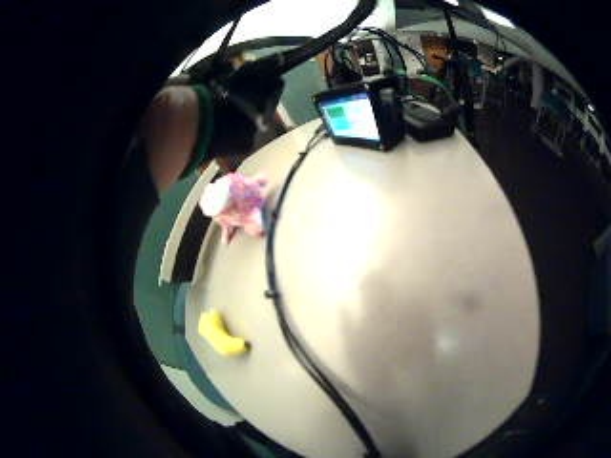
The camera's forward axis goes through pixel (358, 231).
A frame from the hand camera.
Depth of pixel x=419, y=157 from the viewer? 7.6 in
Estimate the camera's range to pixel x=302, y=357. 4.3 in
Relative to the camera, is pixel x=461, y=254 nearer than pixel x=264, y=249? Answer yes or no. yes
Tell me if pixel x=356, y=355 is beyond 7 in from the camera. Answer yes or no. no
depth from camera for pixel x=382, y=117 6.7 in
Pixel x=390, y=336: more than 8 in from the lens or not? Answer yes or no. no
